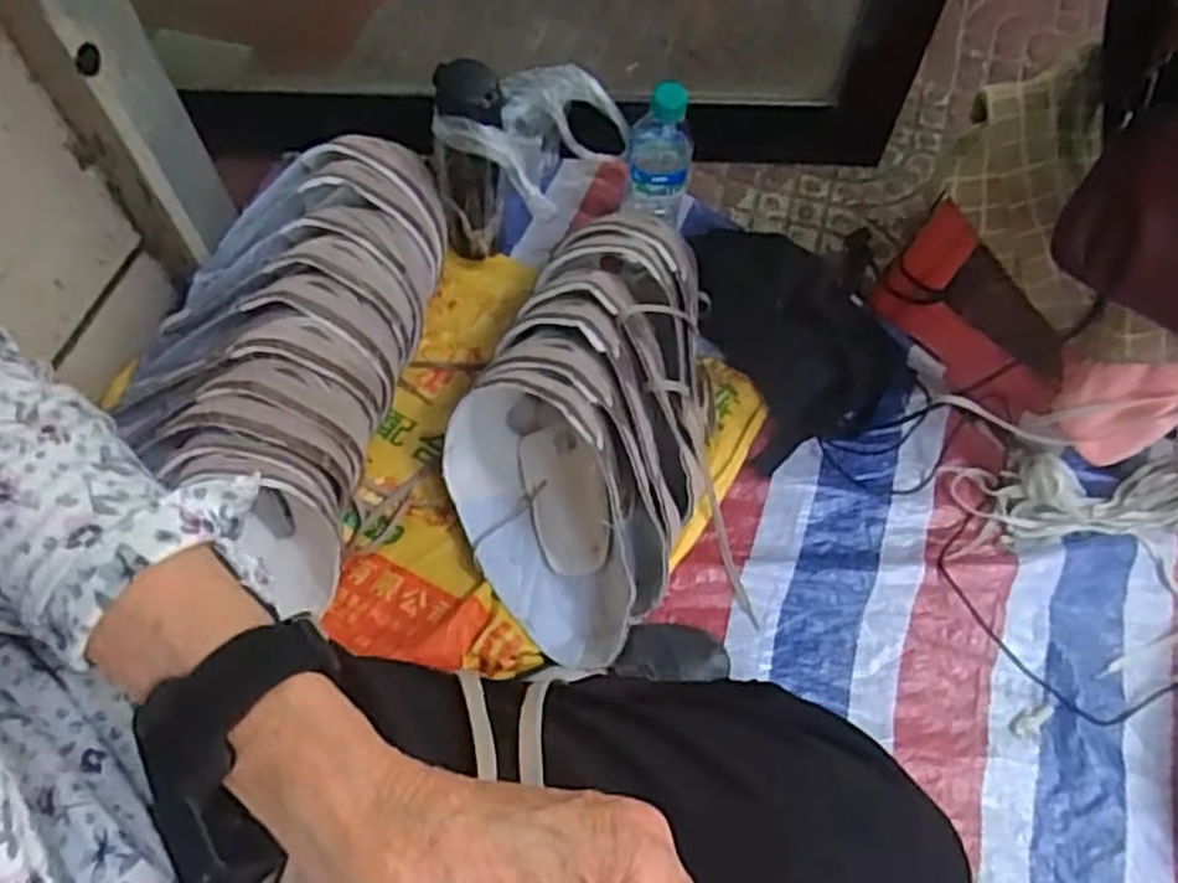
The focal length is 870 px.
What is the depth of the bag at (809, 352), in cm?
94.1
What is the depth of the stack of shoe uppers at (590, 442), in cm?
79.5
